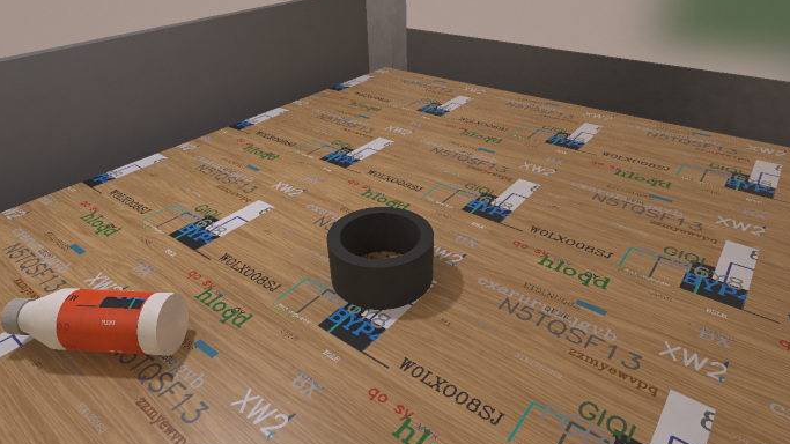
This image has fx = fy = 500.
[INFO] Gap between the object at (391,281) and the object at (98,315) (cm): 12.7
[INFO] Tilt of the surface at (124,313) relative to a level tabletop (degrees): 31
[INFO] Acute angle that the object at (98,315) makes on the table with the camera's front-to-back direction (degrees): 84
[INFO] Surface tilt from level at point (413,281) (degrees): 90
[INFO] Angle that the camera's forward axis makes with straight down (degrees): 57
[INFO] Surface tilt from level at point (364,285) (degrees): 90
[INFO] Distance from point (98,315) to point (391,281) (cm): 23.2
